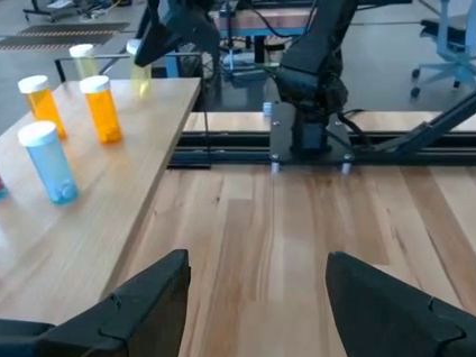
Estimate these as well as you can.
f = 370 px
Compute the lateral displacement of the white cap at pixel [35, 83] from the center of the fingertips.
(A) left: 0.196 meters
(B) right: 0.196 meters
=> (A)
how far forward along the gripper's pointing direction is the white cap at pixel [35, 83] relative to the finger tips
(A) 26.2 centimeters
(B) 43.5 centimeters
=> (A)
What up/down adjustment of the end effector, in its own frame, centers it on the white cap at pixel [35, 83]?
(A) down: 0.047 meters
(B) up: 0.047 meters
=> (B)
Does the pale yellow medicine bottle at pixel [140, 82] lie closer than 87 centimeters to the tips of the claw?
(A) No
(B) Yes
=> (B)
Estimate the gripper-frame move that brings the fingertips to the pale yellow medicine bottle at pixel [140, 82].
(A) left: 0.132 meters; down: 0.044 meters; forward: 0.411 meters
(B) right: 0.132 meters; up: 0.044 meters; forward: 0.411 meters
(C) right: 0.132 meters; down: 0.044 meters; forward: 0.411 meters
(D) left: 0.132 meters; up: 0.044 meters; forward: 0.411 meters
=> (D)
